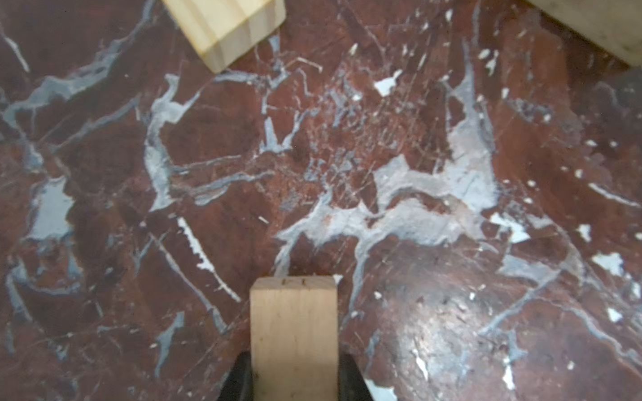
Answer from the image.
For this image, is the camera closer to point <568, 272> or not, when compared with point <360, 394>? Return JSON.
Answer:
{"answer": false}
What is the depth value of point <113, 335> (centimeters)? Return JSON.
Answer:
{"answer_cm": 9.8}
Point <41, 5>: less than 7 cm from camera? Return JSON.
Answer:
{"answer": false}
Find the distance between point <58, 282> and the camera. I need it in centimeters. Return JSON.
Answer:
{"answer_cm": 9.8}
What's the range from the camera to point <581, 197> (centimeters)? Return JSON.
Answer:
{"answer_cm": 10.0}
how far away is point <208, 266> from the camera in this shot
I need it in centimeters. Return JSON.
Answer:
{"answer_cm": 9.9}
